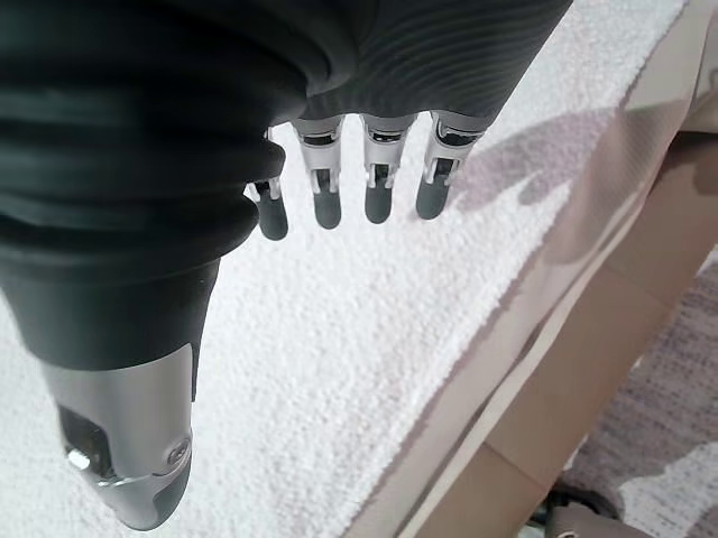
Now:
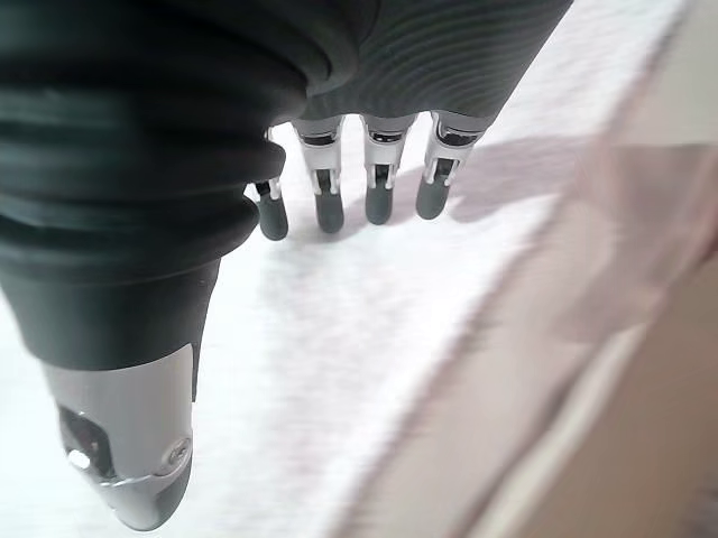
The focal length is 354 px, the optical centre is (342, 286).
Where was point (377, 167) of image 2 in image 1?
on the gripper
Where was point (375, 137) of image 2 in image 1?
on the gripper
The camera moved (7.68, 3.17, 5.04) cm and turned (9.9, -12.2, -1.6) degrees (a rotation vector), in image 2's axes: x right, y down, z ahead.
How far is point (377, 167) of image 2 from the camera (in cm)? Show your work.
Match in image 1: it moves with the camera, so can't triangulate
Estimated depth ≈ 13.8 cm
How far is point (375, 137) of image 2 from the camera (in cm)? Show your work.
Match in image 1: it moves with the camera, so can't triangulate
Estimated depth ≈ 12.3 cm
